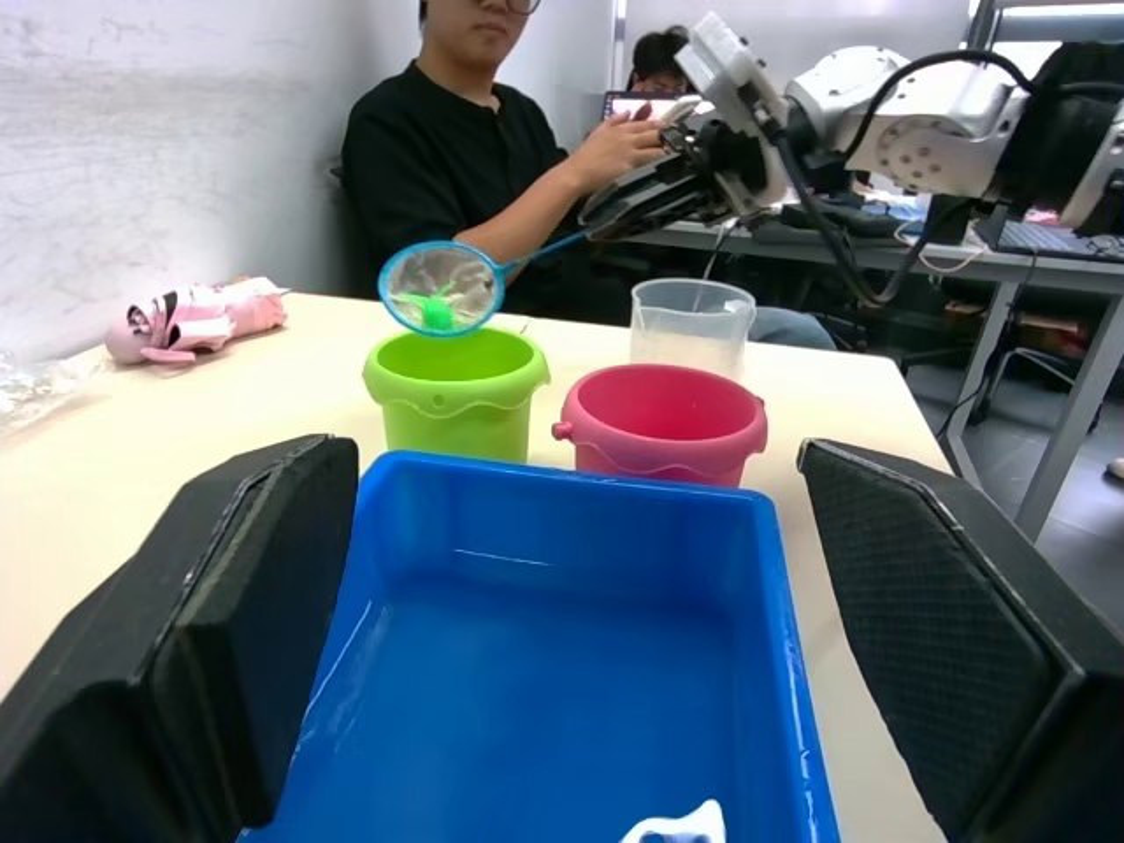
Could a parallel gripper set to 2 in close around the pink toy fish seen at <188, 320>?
nope
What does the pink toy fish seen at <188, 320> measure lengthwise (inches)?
Maybe 6.6 in.
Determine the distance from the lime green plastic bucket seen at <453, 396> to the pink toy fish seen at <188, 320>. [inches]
Somewhere around 15.0 in.
